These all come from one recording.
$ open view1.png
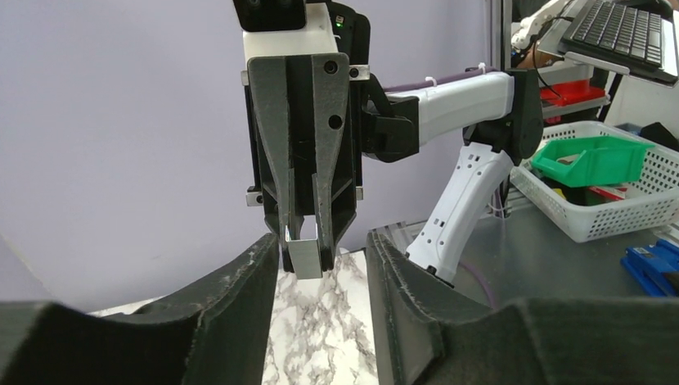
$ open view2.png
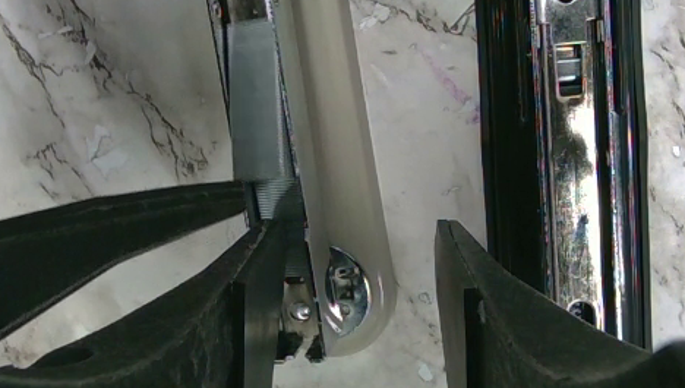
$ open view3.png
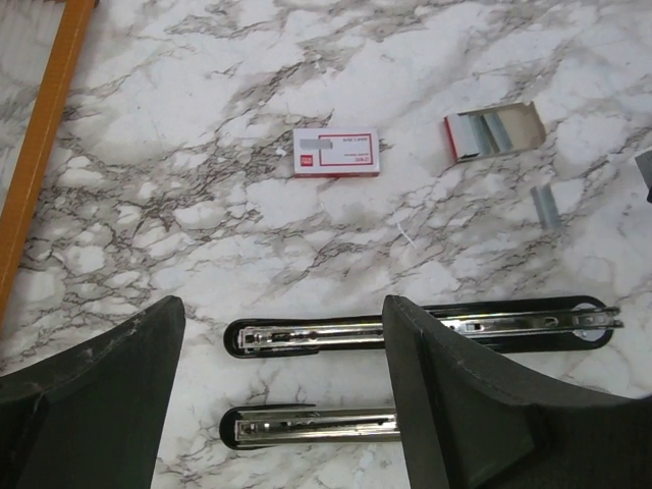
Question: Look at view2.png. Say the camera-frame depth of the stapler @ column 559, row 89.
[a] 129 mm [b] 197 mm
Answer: [a]

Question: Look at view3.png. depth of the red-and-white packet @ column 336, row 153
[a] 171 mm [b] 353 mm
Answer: [b]

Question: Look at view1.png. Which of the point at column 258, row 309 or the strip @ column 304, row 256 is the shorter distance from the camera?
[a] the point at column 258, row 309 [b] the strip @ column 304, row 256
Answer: [a]

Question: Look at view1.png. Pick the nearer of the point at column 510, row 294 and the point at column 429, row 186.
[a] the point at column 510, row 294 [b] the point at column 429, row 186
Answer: [a]

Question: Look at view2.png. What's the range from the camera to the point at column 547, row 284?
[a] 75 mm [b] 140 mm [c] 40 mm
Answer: [b]

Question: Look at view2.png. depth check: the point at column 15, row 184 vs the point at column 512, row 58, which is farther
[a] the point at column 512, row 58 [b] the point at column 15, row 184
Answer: [b]

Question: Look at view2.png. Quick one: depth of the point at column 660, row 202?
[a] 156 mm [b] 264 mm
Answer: [a]

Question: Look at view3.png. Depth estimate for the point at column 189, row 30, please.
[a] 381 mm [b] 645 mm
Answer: [a]

